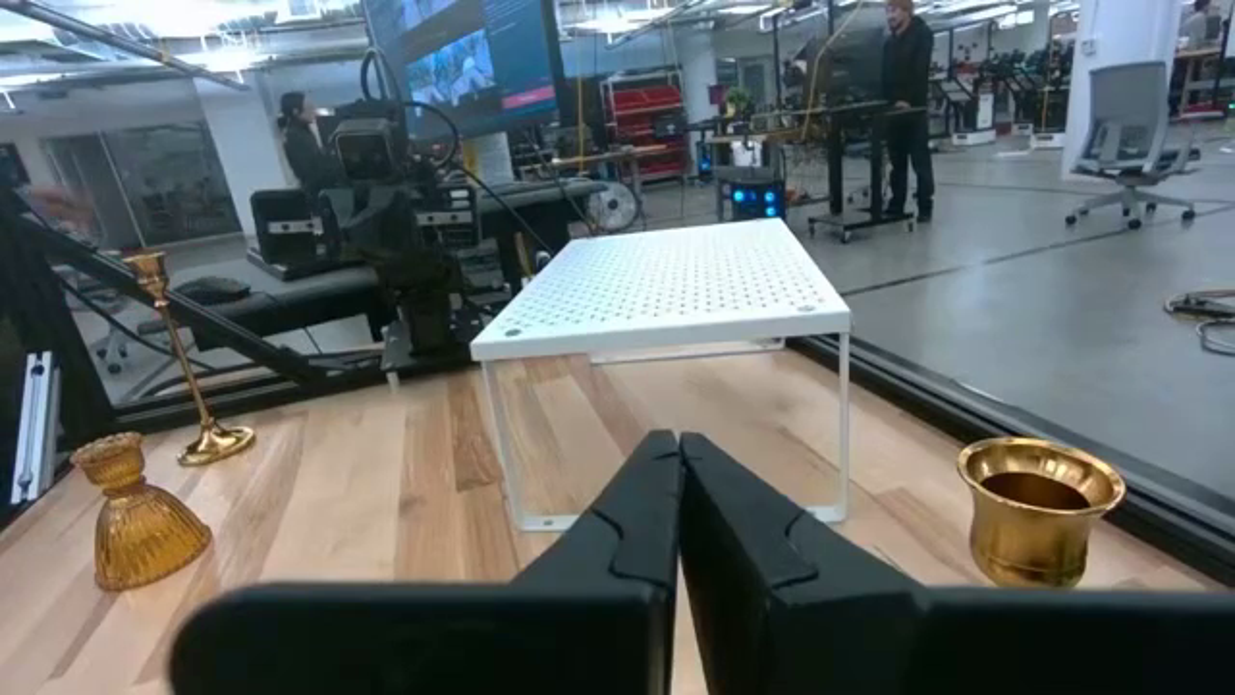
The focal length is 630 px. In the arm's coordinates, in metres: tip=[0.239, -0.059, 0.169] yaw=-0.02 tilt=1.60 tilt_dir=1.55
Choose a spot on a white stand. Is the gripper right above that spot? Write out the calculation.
White stand: pixel (718, 282)
Where the gripper would land: below the picture
Offset right in the picture ≈ 0.053 m
Offset up in the picture ≈ 0.325 m
Picture right, in the arm's axes = (cos(yaw), sin(yaw)) = (cos(-0.02), sin(-0.02)) = (1.000, -0.020)
Picture up, in the arm's axes = (-sin(yaw), cos(yaw)) = (0.020, 1.000)
Move = offset right × picture right + offset up × picture up = 0.053 × (1.000, -0.020) + 0.325 × (0.020, 1.000) = (0.059, 0.324) m
New position = tip + move = (0.239, -0.059) + (0.059, 0.324) = (0.298, 0.265) m
Length of the move = √(0.059² + 0.324²) = 0.329 m
Lined up (within 0.02 m)? 0.329 ≥ 0.02, so no
